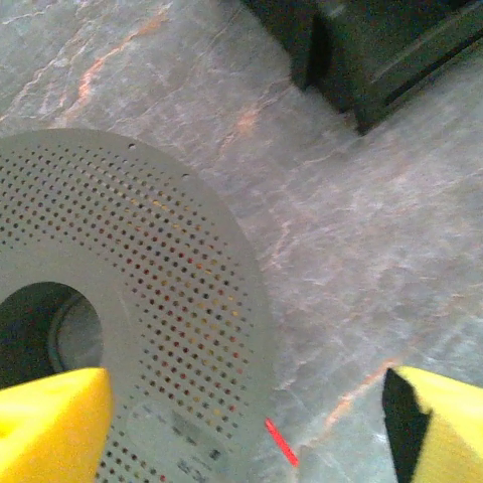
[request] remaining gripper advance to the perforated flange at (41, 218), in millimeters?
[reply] 96 millimeters
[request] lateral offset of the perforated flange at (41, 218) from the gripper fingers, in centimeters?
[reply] 9.1 centimeters to the left
